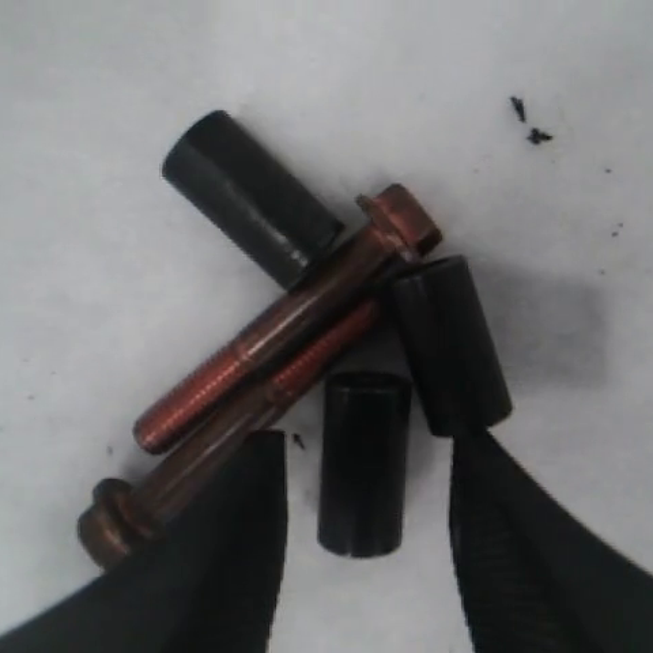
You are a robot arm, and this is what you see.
(1) How far is the black sleeve from me, looking through this camera? Tell me briefly.
Solution: It's 13.1cm away.
(2) Planning a pinch grasp on the black sleeve: how wide is it? Tell me briefly.
Solution: My estimate is 1.7cm.
(3) What's the physical length of the black sleeve? Tell me briefly.
Solution: I'd say 3.6cm.
